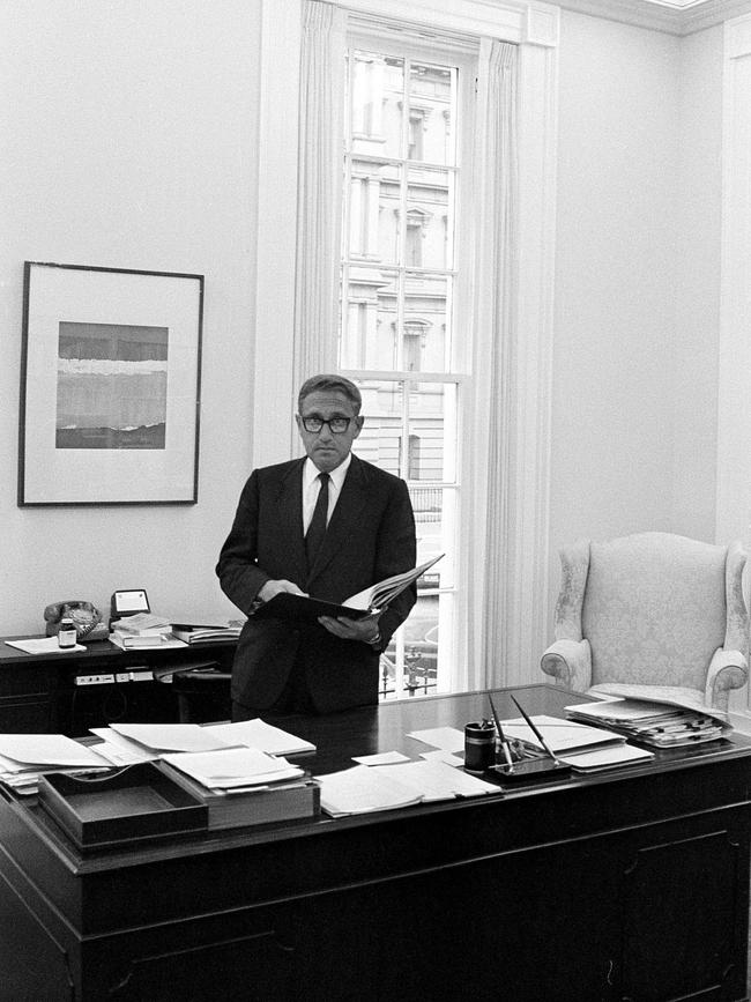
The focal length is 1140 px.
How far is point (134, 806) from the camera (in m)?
2.383
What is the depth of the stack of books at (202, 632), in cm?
494.9
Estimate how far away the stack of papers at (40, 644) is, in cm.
468.4
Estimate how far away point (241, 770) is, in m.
2.531
